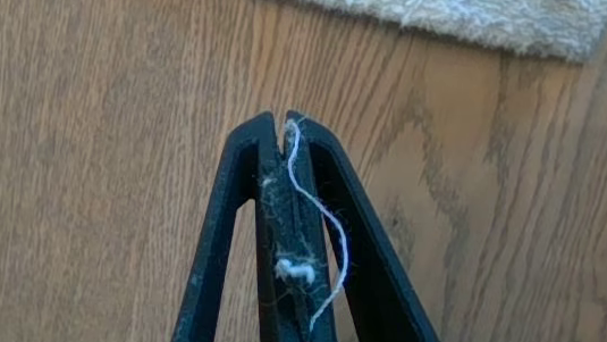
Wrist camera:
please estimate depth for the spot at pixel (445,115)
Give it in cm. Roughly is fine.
46 centimeters

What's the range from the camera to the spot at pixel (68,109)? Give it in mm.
442 millimeters

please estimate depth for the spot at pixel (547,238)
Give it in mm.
499 millimeters

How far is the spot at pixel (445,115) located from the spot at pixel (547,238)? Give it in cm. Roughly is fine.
11 centimeters

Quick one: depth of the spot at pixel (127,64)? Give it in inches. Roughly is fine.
17 inches

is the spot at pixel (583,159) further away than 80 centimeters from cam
no

